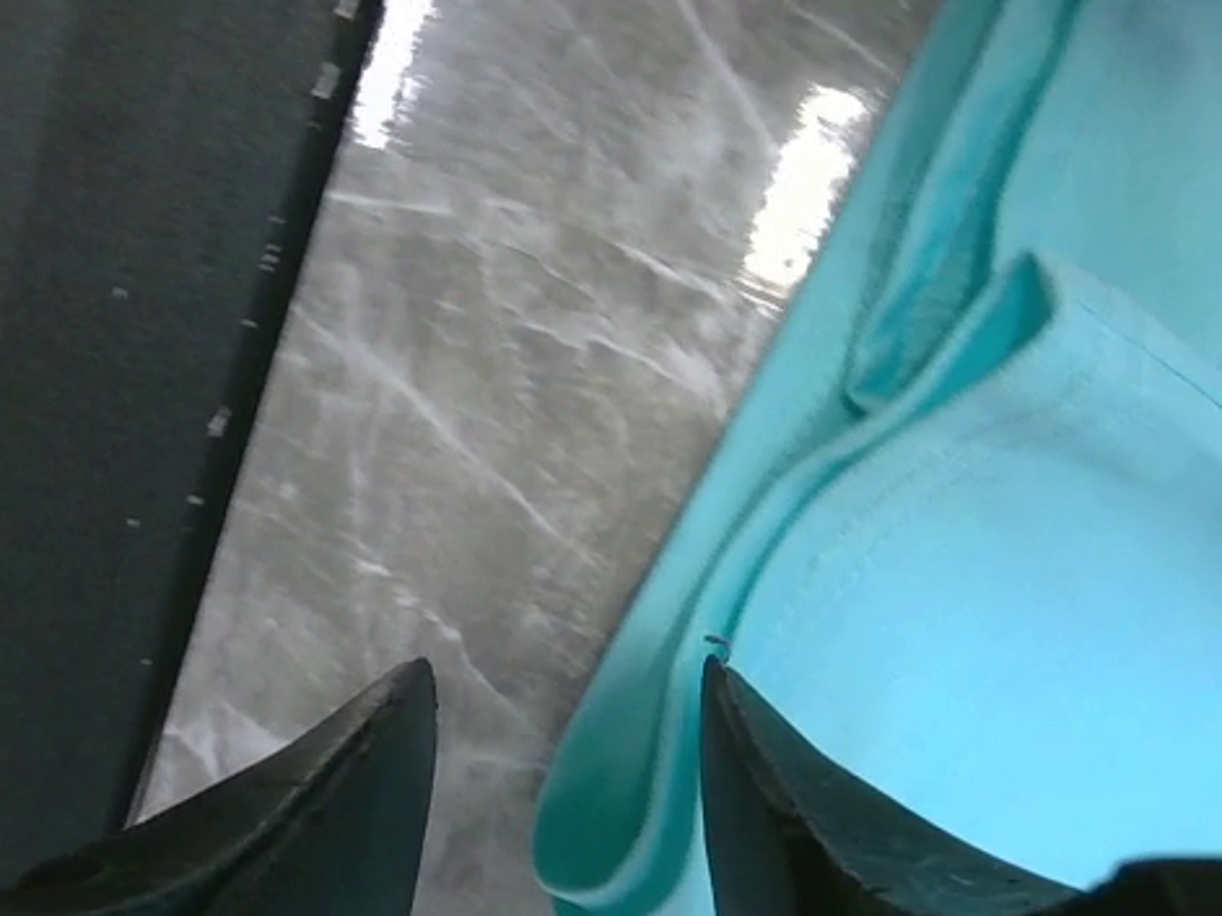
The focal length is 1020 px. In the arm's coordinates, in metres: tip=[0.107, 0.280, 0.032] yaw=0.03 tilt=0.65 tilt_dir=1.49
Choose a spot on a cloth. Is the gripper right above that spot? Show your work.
Cloth: at (1041, 528)
Where the gripper would land: (557, 642)
Error right in the picture ≈ 0.074 m
Error up in the picture ≈ 0.022 m
Picture right, in the arm's axes = (cos(yaw), sin(yaw)) = (cos(0.03), sin(0.03)) = (1.000, 0.030)
Picture up, in the arm's axes = (-sin(yaw), cos(yaw)) = (-0.030, 1.000)
Move = error right · picture right + error up · picture up = 0.074 · (1.000, 0.030) + 0.022 · (-0.030, 1.000) = (0.073, 0.024) m
New position = tip + move = (0.107, 0.280) + (0.073, 0.024) = (0.180, 0.304) m
Distance to move = √(0.073² + 0.024²) = 0.077 m
Lined up (within 0.02 m)? 0.077 ≥ 0.02, so no
